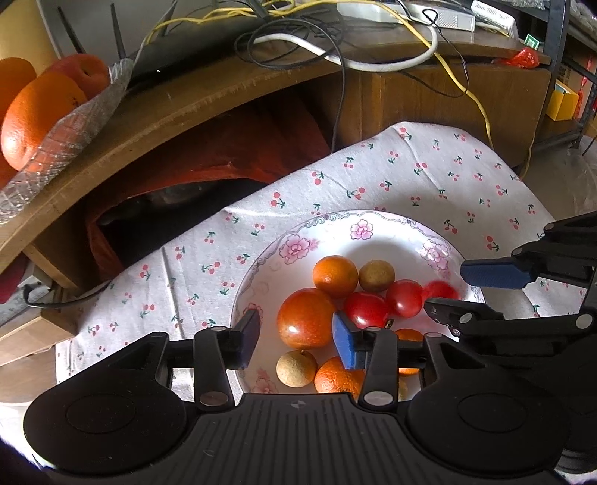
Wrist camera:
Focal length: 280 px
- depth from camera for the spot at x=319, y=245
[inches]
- 9.0in.
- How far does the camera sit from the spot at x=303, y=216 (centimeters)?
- Roughly 27.1cm from the viewpoint.
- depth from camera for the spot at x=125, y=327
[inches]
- It's 9.3in away.
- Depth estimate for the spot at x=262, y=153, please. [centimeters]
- The camera is 31.7cm from the spot at x=262, y=153.
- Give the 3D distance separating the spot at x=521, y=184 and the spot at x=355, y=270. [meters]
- It comes to 0.241m.
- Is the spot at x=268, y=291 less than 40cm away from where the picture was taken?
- Yep
